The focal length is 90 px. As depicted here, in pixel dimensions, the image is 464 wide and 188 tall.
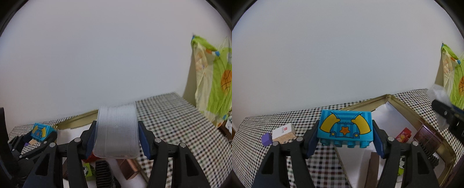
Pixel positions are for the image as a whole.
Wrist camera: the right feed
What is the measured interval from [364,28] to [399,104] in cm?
23.4

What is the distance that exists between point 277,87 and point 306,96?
127mm

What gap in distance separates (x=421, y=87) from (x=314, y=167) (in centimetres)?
52.5

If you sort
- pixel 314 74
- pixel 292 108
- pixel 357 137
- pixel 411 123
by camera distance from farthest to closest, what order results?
pixel 292 108 → pixel 314 74 → pixel 411 123 → pixel 357 137

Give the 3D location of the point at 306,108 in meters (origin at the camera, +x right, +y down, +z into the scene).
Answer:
(-0.155, 0.041, 0.316)

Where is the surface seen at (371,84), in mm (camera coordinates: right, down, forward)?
(89, -48, 292)

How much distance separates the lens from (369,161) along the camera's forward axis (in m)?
0.132

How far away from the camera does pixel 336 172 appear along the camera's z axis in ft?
0.406

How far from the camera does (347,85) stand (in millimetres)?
285

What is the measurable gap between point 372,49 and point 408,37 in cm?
16.1

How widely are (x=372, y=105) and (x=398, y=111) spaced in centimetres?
8.0

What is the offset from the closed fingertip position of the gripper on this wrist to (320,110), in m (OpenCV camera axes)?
(-0.091, 0.007, 0.170)

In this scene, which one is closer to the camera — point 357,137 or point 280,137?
point 357,137

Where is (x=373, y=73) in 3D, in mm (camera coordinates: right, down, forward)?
(88, -81, 271)

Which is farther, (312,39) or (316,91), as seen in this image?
(316,91)

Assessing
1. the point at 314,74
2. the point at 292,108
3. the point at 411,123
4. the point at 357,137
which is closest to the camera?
the point at 357,137

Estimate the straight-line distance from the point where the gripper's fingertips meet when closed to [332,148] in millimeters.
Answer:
93

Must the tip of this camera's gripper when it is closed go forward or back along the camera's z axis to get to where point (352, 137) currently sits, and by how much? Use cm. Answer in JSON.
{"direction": "back", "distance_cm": 4.7}

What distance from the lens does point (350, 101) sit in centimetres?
32.0

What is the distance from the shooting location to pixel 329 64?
242 mm

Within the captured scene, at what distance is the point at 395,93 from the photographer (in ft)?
1.064

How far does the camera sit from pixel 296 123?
0.806ft

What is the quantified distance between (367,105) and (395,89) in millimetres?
171

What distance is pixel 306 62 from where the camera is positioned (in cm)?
22.8

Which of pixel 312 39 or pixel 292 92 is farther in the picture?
pixel 292 92

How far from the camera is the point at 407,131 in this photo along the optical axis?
13.6 cm

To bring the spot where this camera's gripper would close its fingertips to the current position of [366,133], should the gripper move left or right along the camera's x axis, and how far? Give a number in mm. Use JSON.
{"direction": "right", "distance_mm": 21}
